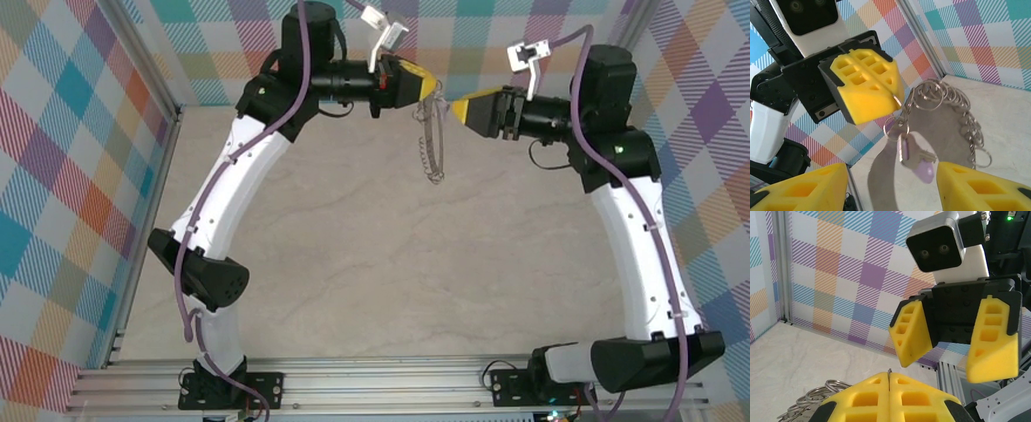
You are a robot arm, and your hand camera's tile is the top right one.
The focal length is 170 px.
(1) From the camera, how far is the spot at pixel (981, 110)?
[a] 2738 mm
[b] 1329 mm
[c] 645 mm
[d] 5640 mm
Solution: c
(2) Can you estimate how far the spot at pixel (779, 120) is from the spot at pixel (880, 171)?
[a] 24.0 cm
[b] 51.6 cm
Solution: b
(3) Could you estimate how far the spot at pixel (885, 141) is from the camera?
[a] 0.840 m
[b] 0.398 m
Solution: a
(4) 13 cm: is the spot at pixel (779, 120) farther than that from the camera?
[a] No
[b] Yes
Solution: b
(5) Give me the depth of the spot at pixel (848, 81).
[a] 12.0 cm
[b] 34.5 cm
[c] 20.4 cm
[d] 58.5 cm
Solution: a
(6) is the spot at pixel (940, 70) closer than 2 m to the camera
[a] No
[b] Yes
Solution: b
